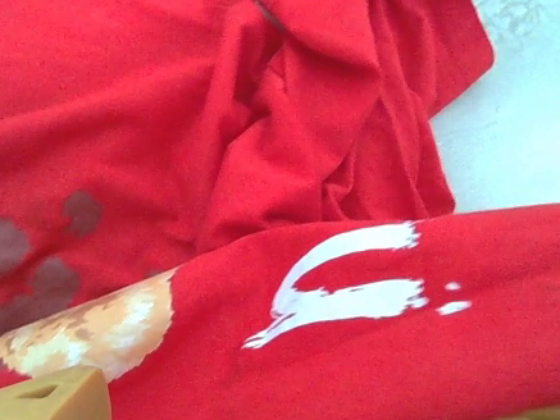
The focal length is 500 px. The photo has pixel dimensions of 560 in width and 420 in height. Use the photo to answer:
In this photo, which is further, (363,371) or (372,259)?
(372,259)

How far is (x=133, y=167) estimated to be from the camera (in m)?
0.189

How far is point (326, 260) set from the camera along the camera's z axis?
0.425 feet

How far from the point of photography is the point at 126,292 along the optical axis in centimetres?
15.0

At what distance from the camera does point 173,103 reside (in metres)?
0.194

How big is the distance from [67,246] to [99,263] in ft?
0.043

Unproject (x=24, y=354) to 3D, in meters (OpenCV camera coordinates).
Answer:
(-0.070, 0.040, 0.135)

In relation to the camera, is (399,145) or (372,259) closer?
(372,259)

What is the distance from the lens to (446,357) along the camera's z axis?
0.080 m

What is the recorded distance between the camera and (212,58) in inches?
8.00

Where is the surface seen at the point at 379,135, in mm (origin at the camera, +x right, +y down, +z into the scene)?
(42, -32, 212)

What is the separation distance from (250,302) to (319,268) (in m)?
0.024

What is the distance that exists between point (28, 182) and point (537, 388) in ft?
0.546

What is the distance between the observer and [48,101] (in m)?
0.182

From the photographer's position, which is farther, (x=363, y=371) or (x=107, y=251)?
(x=107, y=251)

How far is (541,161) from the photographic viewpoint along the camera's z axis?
273 millimetres

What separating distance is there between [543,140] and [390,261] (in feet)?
0.680

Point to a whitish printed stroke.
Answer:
(354,302)
